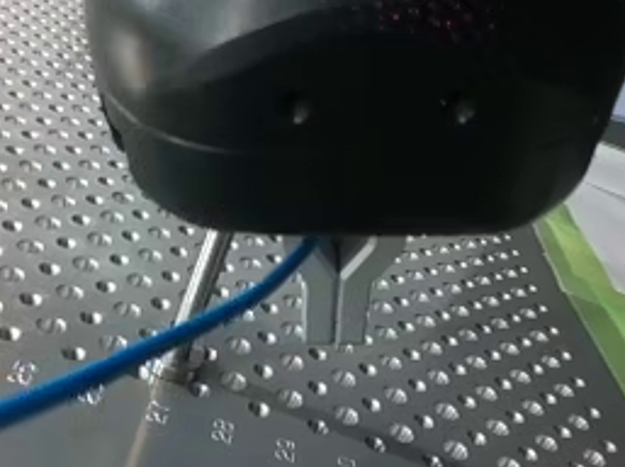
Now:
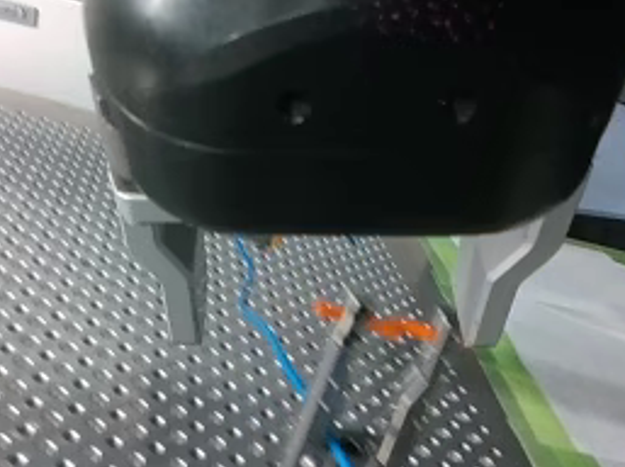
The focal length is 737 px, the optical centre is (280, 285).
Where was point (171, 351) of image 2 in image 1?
hidden
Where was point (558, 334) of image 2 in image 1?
[620, 216]
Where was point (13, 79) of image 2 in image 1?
out of view
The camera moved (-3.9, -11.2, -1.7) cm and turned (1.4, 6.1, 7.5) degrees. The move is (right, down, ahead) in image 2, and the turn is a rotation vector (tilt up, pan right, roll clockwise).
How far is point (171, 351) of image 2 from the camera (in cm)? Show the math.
In image 1: hidden, so can't triangulate
Estimated depth ≈ 43.1 cm
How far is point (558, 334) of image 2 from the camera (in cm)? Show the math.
In image 1: (620, 216)
Lens distortion: small
With the camera's turn undone = (620, 216) rotated by (-1.4, -6.1, -7.5) degrees = (518, 200)
Disparity in y = 200 - 334 = -134 px
Pixels from centre = 200 - 285 = -85 px
Depth = (focal length · move down - pixels from centre · move ahead) / disparity = (737 · (-11.2) - (-85) · (-1.7)) / (-134) = (-8254.4 - 144.5) / (-134) = -8398.9 / (-134) = 62.7 cm
